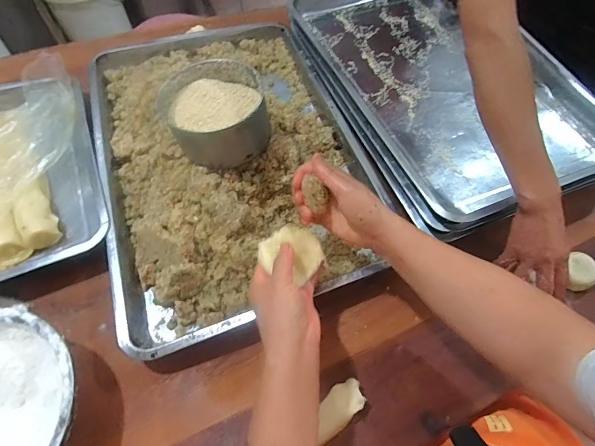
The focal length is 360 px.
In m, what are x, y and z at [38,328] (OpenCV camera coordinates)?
(-0.283, 0.116, 0.429)

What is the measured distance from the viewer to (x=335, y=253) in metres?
0.521

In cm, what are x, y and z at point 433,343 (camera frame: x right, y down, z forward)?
(18.2, 16.0, 47.1)

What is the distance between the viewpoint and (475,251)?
1.882 feet

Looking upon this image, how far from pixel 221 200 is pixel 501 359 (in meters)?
0.366

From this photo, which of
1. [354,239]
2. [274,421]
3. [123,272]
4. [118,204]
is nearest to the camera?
[274,421]

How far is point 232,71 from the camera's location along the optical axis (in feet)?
1.742

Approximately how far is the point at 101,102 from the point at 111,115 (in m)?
0.027

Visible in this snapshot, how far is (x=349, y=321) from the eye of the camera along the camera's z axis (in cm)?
49.2

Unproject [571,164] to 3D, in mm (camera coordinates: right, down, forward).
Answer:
(455, -96, 562)

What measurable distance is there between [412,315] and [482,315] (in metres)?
0.147

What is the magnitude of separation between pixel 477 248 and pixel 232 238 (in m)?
0.389

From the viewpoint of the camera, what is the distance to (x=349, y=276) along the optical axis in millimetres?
474

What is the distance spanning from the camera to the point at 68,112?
64.4 cm

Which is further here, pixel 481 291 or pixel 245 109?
pixel 245 109

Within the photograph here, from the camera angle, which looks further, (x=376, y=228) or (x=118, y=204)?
(x=118, y=204)

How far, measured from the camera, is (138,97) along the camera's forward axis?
62.4 centimetres

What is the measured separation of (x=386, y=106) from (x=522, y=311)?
0.419 metres

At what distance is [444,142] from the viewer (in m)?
0.580

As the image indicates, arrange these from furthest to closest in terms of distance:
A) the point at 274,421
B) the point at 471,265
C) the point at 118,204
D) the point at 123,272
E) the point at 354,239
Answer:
1. the point at 118,204
2. the point at 123,272
3. the point at 354,239
4. the point at 471,265
5. the point at 274,421

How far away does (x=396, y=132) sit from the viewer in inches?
23.19

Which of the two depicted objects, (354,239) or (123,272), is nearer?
(354,239)

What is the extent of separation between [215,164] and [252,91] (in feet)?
0.395
